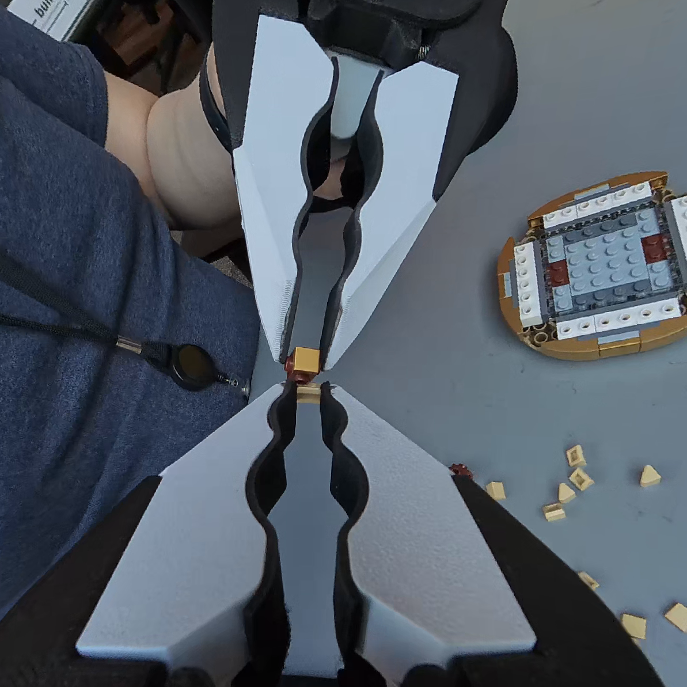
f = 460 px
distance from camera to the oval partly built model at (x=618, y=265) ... 24.5 cm
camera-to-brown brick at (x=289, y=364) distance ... 15.0 cm
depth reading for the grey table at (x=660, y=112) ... 30.2 cm
